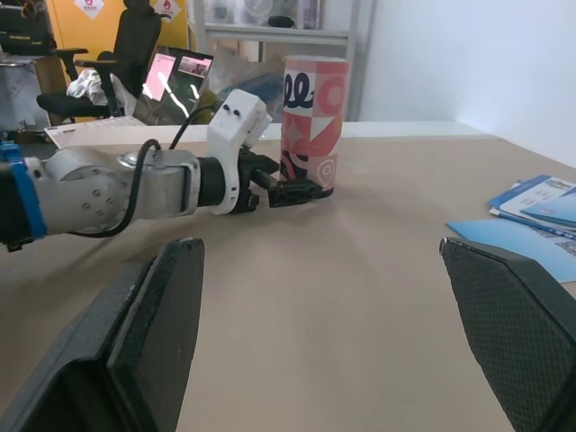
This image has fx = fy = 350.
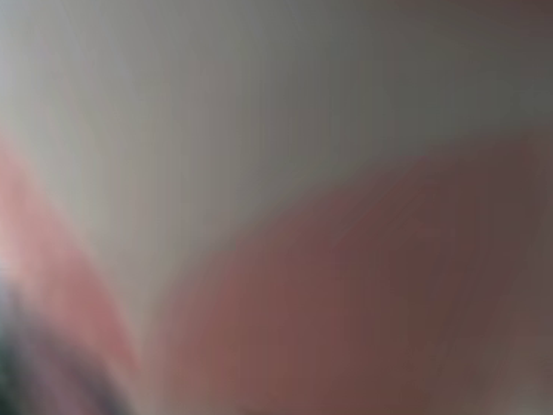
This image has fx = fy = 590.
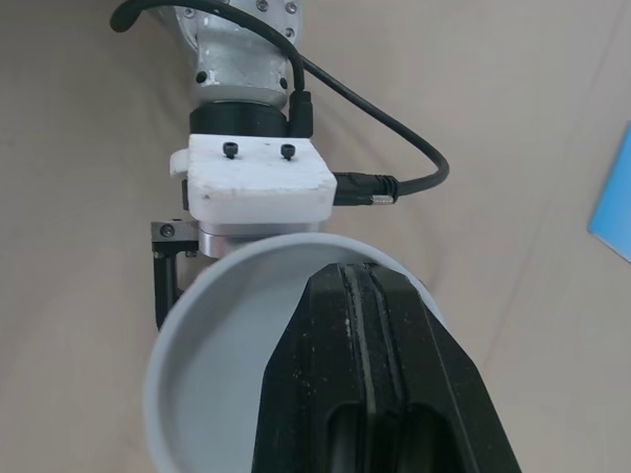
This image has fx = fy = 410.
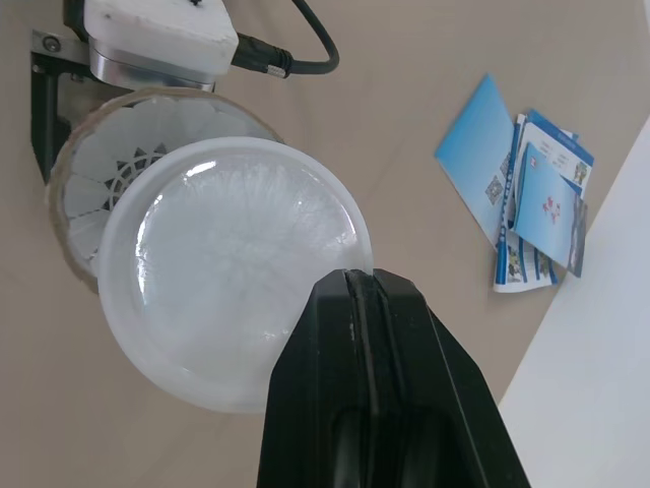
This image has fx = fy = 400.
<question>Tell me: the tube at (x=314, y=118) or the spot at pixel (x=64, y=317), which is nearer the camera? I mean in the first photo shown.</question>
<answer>the spot at pixel (x=64, y=317)</answer>
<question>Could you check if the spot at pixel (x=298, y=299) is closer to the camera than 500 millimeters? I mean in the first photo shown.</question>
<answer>yes</answer>
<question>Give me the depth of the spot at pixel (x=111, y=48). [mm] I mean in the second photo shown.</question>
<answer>approximately 90 millimeters</answer>
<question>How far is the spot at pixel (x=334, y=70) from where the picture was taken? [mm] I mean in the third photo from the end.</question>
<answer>approximately 92 millimeters</answer>
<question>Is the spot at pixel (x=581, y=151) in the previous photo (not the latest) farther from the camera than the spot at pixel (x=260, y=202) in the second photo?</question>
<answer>yes</answer>
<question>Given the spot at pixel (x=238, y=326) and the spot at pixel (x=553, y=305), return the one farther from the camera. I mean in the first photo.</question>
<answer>the spot at pixel (x=238, y=326)</answer>
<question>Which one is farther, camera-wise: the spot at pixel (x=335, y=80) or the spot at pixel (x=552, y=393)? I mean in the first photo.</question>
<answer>the spot at pixel (x=335, y=80)</answer>
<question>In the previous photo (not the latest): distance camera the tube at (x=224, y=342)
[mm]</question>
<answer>approximately 95 millimeters</answer>
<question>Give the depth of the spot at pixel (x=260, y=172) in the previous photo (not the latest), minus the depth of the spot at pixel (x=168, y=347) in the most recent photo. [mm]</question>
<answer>36 millimeters</answer>
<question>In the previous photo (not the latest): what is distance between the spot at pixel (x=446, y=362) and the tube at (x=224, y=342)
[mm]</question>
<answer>approximately 52 millimeters</answer>
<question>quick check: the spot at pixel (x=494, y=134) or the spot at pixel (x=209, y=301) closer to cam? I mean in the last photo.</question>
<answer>the spot at pixel (x=209, y=301)</answer>
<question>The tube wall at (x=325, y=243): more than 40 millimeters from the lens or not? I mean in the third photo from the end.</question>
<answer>yes</answer>
